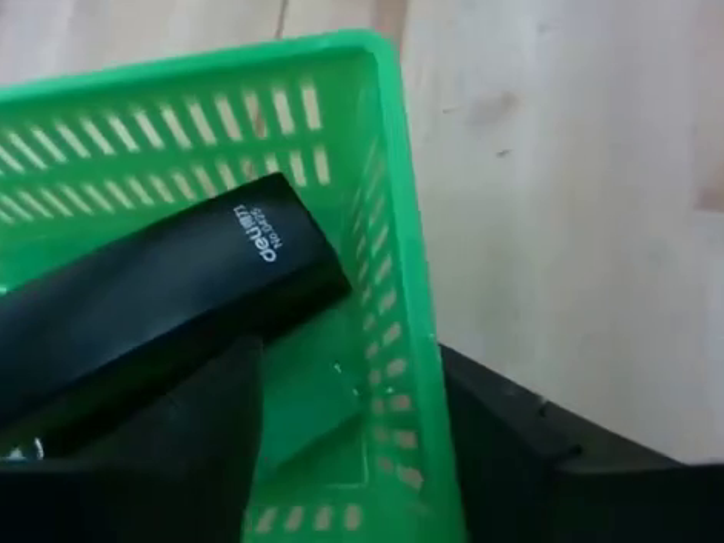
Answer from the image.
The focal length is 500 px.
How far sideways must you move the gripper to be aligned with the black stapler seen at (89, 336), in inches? Close to 2.1 in left.
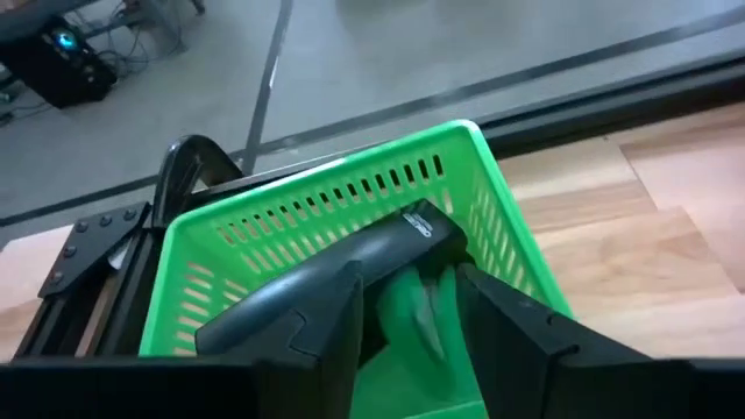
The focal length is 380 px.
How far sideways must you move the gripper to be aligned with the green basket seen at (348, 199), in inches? Close to 0.9 in left.
